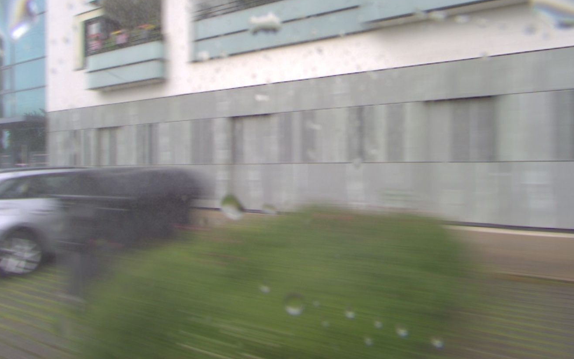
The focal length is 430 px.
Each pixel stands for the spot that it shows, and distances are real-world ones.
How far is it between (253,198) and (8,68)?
13.7 metres

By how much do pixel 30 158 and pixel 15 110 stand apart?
232 centimetres

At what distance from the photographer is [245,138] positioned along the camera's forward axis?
461 inches

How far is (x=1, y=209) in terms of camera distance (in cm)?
565

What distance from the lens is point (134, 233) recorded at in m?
3.82

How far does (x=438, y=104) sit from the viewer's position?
9182 millimetres

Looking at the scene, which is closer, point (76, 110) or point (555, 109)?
point (555, 109)

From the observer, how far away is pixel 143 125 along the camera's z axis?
44.3 feet

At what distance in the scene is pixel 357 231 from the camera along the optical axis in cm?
418

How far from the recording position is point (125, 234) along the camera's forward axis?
12.5 feet

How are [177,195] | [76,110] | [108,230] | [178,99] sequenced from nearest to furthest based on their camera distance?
[108,230] → [177,195] → [178,99] → [76,110]

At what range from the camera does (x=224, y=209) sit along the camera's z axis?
12.0 m

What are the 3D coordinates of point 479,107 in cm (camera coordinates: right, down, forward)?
(388, -141, 880)

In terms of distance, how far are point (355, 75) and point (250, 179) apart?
3.88m

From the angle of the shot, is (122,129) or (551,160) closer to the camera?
(551,160)

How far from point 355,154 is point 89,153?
9877 millimetres

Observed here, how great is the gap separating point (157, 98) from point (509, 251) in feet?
33.5

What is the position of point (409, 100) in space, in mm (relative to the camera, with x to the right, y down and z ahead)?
(2631, -1650, 9341)

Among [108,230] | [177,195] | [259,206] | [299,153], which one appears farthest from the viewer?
[259,206]

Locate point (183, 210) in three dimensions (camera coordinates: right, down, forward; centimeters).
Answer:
(-106, 30, 438)

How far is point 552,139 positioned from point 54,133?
15882 millimetres

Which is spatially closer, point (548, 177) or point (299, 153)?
point (548, 177)

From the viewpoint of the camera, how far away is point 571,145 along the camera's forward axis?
7.97 m
